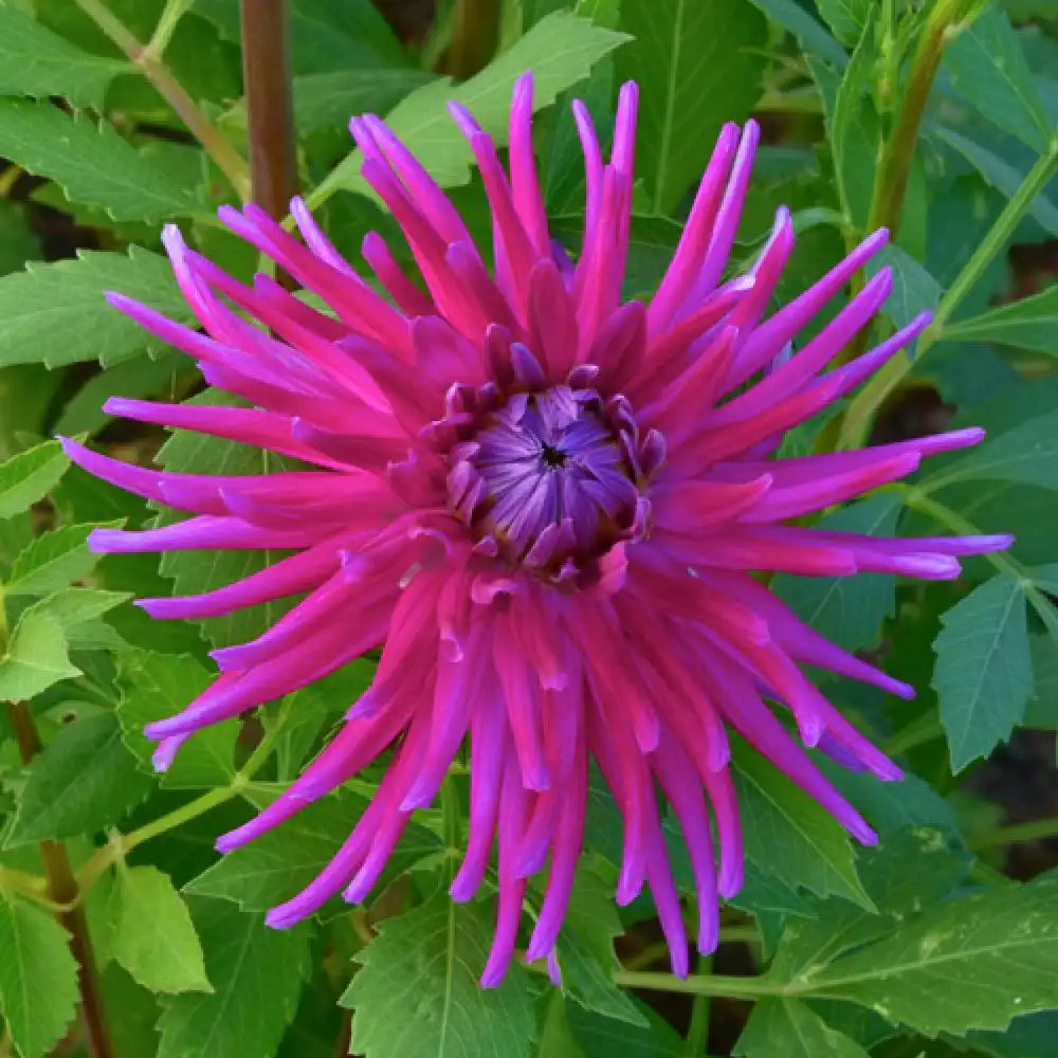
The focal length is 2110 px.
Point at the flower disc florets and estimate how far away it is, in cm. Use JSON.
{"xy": [546, 471], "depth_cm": 29.1}
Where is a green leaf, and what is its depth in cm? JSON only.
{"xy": [485, 97], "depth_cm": 35.5}
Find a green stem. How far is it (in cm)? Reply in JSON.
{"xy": [696, 985], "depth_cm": 39.8}
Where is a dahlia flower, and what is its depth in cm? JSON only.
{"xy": [529, 518], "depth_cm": 29.3}
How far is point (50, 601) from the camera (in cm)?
33.3
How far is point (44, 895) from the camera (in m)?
0.384
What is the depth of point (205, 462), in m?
0.349
